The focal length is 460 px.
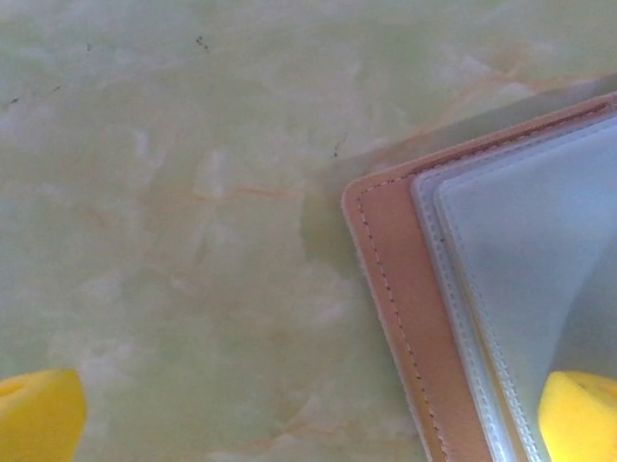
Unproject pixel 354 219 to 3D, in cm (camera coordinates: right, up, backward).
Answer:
(1.1, 0.3, -10.7)

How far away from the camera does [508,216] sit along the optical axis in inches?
4.00

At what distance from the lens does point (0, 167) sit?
0.378 ft

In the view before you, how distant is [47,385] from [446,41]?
110 mm

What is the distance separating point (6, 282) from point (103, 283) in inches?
1.02

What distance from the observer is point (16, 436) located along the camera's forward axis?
0.242ft

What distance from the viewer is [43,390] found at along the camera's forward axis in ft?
0.266

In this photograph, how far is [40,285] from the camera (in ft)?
0.373

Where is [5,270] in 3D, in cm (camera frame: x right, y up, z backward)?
(-7.6, -1.0, -11.4)

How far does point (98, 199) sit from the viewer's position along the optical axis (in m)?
0.113

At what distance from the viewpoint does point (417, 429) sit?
0.105m

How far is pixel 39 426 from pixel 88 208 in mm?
52

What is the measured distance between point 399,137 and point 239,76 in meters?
0.041

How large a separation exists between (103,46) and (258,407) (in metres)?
0.096

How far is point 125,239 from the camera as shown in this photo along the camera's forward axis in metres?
0.112

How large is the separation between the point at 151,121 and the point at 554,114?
0.311ft

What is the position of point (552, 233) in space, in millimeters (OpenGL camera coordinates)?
(53, 0, -101)

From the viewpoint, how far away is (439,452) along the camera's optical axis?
0.105 metres
